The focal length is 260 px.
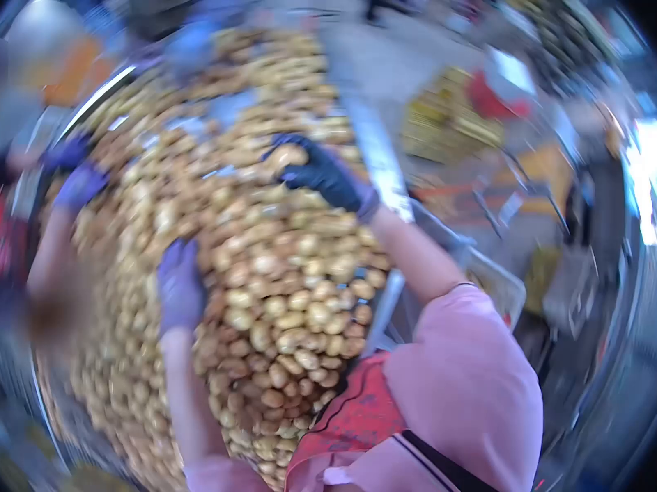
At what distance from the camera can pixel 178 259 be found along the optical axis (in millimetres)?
342

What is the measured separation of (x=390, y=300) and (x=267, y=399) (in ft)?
1.02

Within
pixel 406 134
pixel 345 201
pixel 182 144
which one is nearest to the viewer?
pixel 345 201

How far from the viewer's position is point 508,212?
0.76 m

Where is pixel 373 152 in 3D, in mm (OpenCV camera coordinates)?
(94, -190, 486)

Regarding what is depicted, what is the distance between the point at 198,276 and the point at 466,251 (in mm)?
789

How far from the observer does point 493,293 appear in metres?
1.07

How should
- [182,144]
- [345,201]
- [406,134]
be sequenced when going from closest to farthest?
[345,201]
[182,144]
[406,134]

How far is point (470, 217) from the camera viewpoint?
4.199ft

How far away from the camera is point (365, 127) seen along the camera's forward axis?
48.2cm

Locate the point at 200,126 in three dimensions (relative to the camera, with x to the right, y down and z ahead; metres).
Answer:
(-0.277, -0.264, 0.459)

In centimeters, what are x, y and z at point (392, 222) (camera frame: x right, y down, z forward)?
(8.6, -3.1, 33.4)

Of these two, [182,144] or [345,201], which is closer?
[345,201]

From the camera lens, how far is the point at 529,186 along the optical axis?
2.430 ft

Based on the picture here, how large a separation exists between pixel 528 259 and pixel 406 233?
79.25 inches

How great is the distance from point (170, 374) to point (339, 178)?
1.168 feet

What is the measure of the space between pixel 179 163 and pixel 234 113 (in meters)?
0.16

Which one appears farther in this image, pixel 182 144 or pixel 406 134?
pixel 406 134

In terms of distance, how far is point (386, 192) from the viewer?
49.3 centimetres

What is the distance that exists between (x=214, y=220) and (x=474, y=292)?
0.45m

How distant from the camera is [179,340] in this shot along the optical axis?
29.1 centimetres

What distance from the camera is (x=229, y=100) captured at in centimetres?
47.3
